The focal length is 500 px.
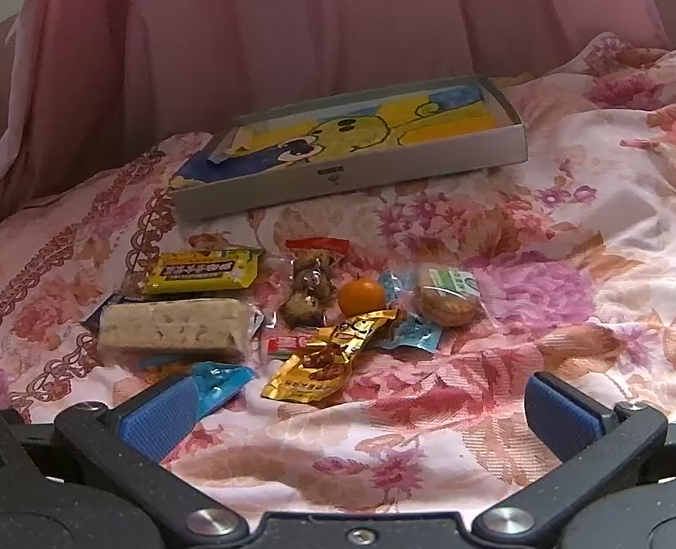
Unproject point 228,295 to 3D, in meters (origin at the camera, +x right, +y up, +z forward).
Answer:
(-0.098, -0.019, 0.446)

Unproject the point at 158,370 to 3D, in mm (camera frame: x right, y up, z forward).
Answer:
(-138, -74, 368)

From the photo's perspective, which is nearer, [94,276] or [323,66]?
[94,276]

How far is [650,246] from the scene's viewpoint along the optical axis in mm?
376

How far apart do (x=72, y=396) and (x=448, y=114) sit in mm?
520

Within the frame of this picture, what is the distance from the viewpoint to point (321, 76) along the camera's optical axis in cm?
81.5

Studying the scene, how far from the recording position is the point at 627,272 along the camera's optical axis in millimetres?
348

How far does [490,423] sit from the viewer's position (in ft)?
0.883

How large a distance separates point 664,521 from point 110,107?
0.936 metres

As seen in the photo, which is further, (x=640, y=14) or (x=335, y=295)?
(x=640, y=14)

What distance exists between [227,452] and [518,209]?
0.316m

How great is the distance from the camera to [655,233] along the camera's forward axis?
15.08 inches

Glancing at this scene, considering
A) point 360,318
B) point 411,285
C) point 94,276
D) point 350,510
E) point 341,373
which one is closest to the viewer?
point 350,510

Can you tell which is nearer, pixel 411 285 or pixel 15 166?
pixel 411 285

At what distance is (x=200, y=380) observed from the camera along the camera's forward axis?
333 millimetres

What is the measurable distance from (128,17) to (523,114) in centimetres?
61.3

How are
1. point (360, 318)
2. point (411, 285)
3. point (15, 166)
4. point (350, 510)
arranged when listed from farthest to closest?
point (15, 166)
point (411, 285)
point (360, 318)
point (350, 510)

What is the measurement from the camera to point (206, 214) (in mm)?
497

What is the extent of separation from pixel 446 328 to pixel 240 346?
5.93 inches

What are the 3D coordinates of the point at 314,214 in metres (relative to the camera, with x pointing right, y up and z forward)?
(-0.023, 0.057, 0.473)

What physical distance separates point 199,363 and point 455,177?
27.9cm

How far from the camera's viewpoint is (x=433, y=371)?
301 mm

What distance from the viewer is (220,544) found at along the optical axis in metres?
0.054
